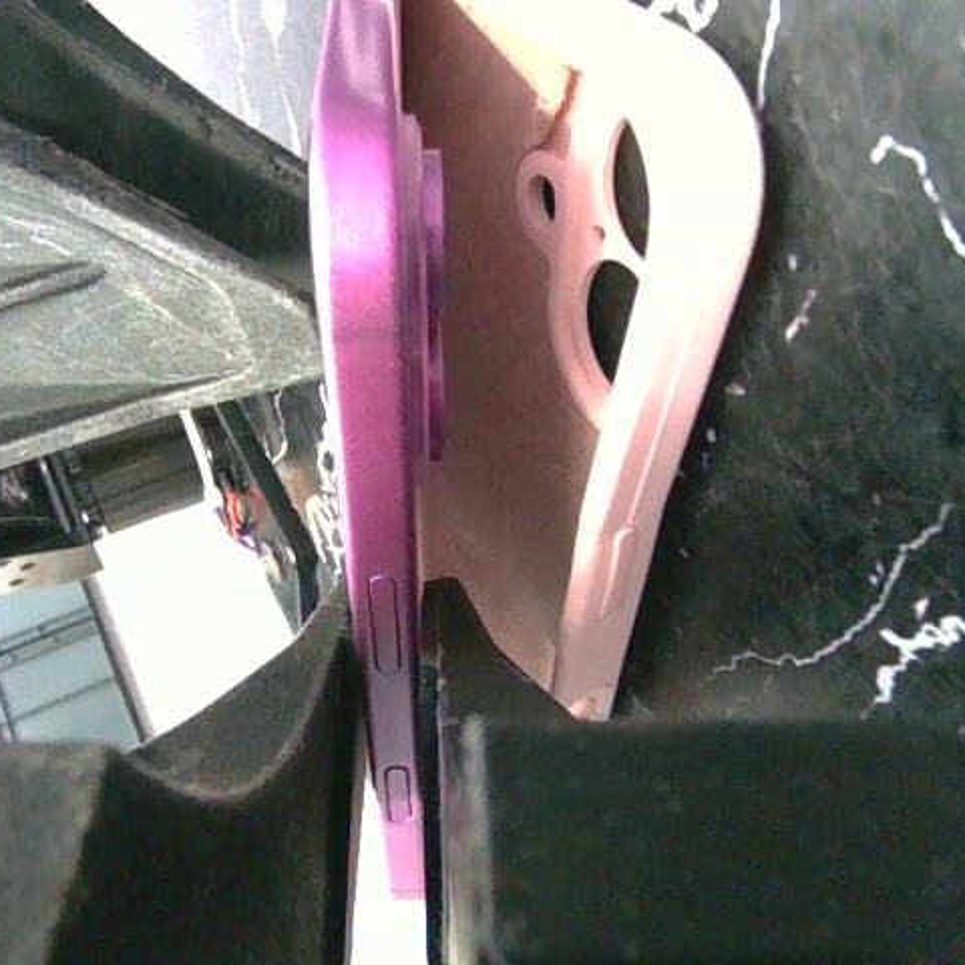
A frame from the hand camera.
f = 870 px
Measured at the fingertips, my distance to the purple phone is 0.09 m.
